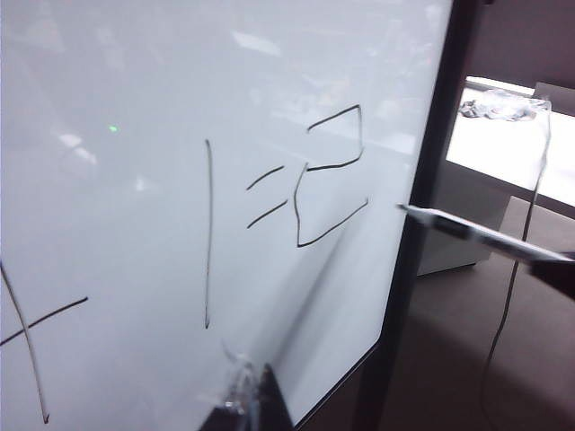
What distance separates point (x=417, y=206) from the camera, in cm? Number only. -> 46.1
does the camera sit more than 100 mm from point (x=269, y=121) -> Yep.
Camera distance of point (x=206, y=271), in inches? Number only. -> 9.8
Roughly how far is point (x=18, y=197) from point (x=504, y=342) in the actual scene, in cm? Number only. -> 160.3
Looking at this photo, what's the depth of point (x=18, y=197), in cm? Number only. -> 15.3
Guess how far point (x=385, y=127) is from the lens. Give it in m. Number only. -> 0.352
